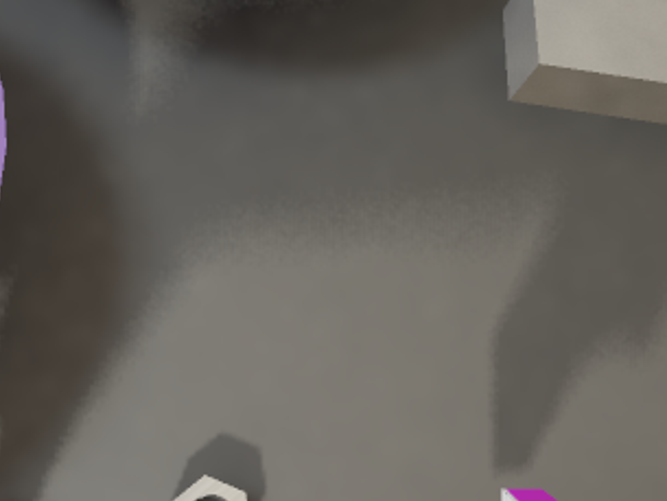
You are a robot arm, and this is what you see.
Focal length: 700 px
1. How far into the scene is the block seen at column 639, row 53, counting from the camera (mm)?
That's 212 mm.
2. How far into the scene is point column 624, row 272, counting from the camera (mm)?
That's 203 mm.
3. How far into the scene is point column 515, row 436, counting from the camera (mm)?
That's 176 mm.
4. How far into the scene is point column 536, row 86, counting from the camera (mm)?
That's 211 mm.
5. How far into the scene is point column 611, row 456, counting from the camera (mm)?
That's 181 mm.
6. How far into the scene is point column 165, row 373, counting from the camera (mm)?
That's 160 mm.
